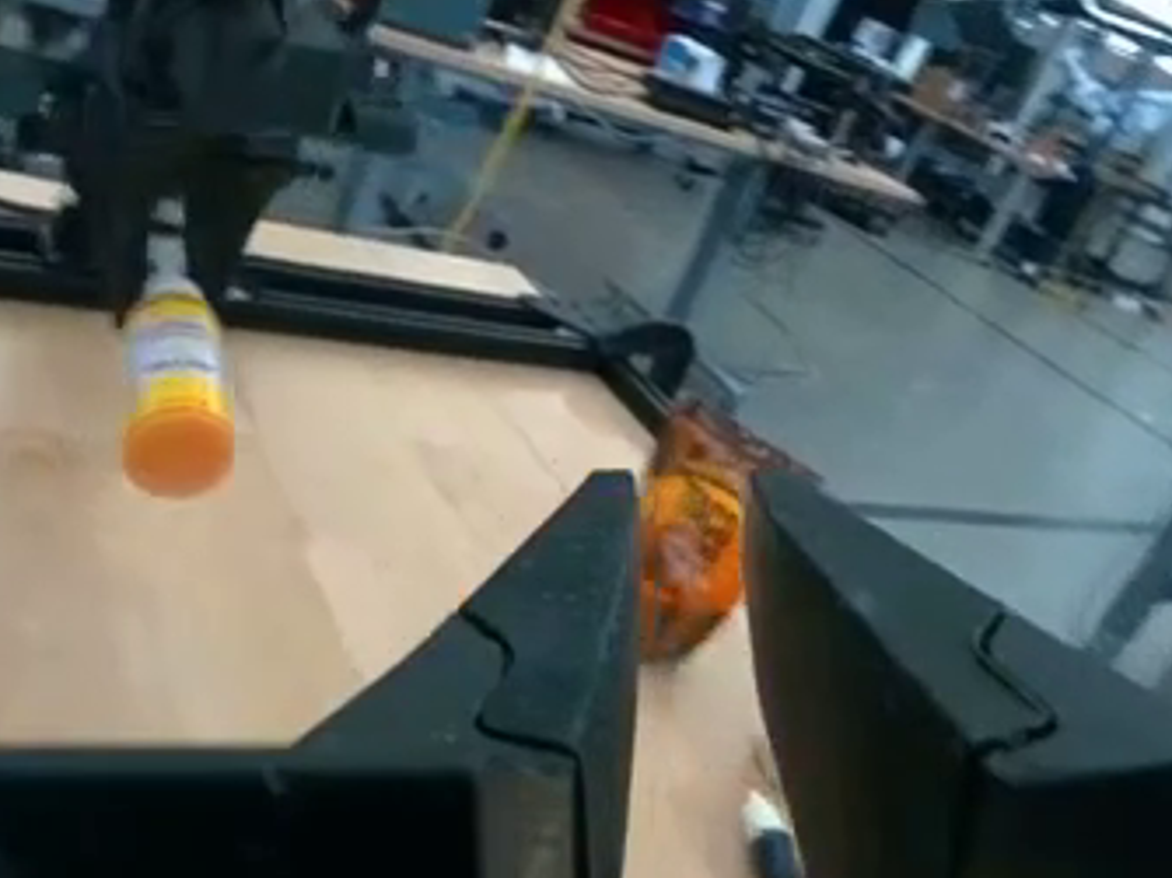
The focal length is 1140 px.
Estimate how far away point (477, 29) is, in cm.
246.8
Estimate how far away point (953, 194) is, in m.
5.435
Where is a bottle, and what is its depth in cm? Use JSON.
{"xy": [176, 449], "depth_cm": 36.5}
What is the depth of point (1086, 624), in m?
2.846
